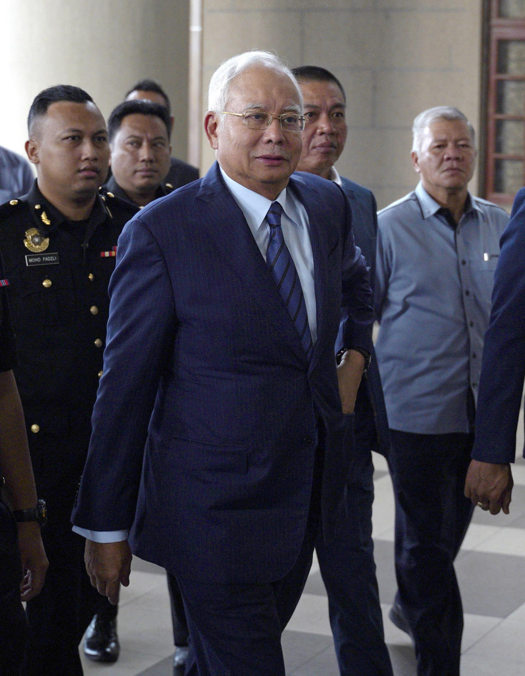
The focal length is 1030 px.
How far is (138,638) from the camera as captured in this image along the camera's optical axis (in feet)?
11.2

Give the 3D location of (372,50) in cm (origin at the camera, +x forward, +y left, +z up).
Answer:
(828, -88, 230)

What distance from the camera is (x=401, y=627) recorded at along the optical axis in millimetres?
3385

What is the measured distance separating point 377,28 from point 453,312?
5.60 m

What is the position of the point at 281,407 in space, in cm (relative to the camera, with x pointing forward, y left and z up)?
(195, -4, -13)

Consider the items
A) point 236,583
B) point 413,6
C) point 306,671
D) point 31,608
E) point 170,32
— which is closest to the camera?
point 236,583

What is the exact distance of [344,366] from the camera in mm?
2516

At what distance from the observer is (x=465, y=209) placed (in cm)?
335

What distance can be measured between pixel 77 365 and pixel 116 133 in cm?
146

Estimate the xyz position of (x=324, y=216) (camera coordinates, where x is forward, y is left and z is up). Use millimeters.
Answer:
(2193, -131, 258)

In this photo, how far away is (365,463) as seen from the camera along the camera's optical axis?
2832 mm

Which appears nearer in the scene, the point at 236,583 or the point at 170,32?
the point at 236,583

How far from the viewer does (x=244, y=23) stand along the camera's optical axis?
8383mm

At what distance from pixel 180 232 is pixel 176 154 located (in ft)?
16.0

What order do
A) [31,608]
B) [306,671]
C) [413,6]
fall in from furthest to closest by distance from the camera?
[413,6] > [306,671] > [31,608]

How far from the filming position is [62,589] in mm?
2658

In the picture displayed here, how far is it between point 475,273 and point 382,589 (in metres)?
1.30

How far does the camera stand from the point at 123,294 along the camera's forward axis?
1.94 metres

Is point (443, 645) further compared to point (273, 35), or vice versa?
point (273, 35)

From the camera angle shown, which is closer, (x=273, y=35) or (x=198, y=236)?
(x=198, y=236)

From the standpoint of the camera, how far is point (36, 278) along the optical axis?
2.65 metres

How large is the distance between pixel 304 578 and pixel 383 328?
130 cm

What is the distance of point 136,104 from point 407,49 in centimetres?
482
